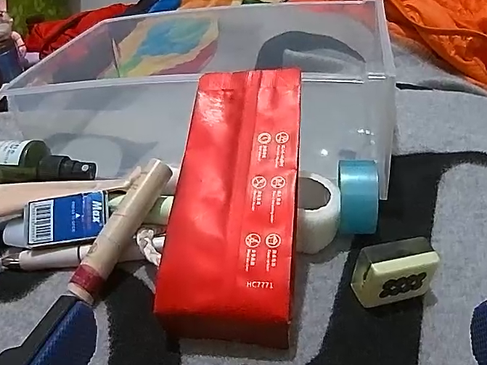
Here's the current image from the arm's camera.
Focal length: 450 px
On which side should I place a label so it stays clear of the small green case at (395,273), left or right? Return JSON.
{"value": "left"}

To set a cup down right next to the small green case at (395,273), which side of the image should it go on, right or left? Return JSON.
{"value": "right"}

